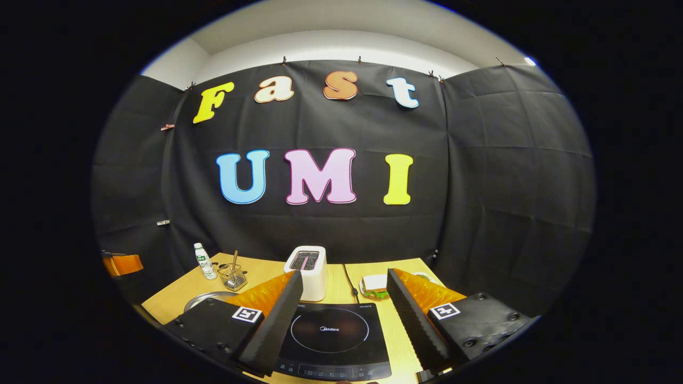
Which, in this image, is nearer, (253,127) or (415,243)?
(253,127)

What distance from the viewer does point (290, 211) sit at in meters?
0.895

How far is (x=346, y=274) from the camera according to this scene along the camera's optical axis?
2.238 ft

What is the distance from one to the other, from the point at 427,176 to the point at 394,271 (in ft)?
3.075

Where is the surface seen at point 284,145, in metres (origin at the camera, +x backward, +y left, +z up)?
(-0.835, 0.308, 0.311)

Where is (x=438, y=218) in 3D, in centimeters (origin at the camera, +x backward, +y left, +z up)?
(-98.0, -62.9, -16.1)

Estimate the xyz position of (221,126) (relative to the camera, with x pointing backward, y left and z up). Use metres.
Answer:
(-0.748, 0.736, 0.486)

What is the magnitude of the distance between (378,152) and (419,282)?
2.817 feet

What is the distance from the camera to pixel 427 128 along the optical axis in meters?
0.869

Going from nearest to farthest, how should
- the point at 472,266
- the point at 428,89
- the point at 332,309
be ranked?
the point at 332,309 → the point at 472,266 → the point at 428,89

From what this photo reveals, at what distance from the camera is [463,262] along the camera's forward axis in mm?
795

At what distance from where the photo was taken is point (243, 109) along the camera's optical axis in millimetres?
758

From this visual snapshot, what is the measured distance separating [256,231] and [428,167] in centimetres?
109.9

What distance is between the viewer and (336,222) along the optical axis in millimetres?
925

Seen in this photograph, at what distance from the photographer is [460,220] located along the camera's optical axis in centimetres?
85.9

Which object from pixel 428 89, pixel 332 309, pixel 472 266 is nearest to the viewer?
pixel 332 309

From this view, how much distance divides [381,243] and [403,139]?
0.698 meters

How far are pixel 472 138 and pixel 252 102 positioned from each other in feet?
4.293

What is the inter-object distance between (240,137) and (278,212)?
0.540 meters

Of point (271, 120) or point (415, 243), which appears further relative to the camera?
point (415, 243)

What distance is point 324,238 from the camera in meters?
0.929

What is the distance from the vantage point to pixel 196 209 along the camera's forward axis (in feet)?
2.530

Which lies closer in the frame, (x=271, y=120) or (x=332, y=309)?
(x=332, y=309)
